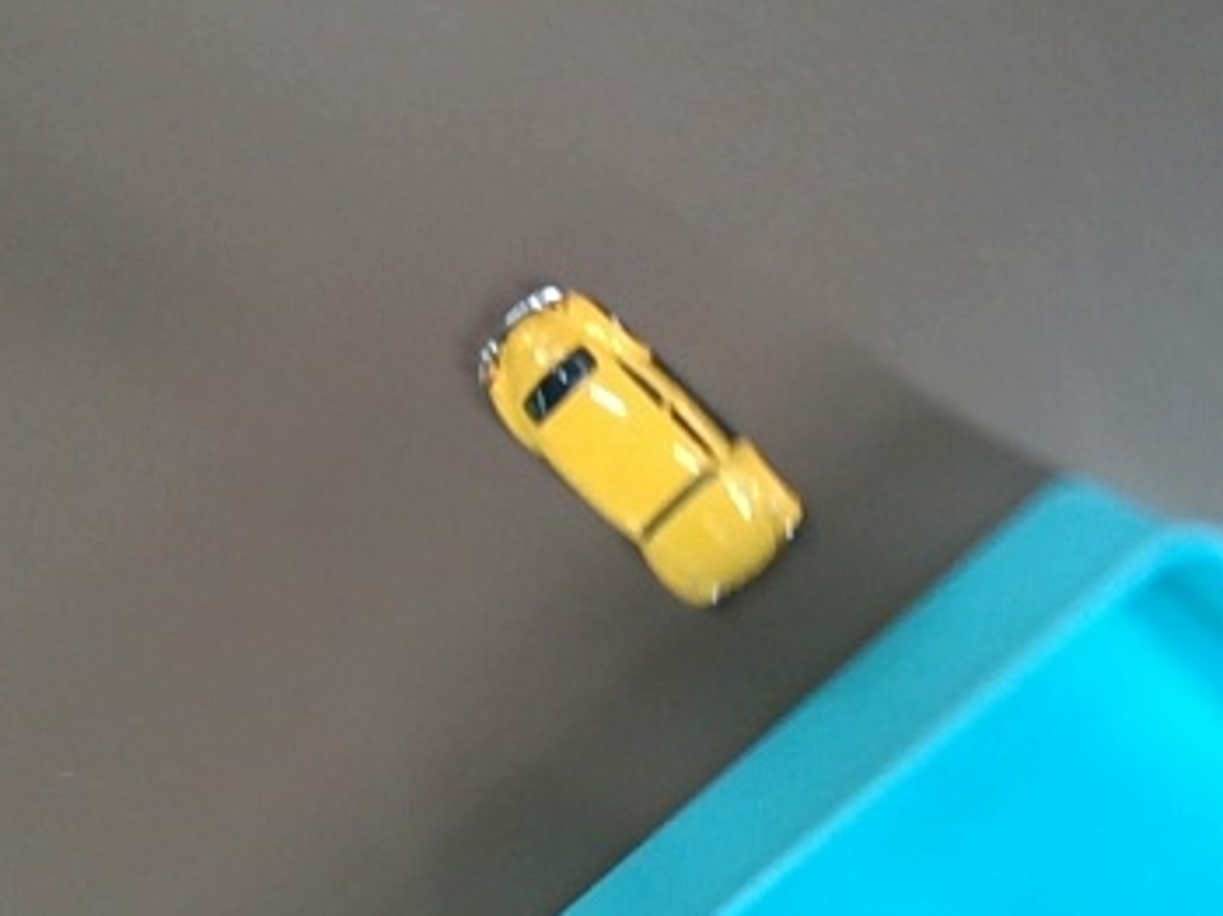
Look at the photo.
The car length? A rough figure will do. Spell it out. Four inches.
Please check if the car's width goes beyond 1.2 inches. Yes.
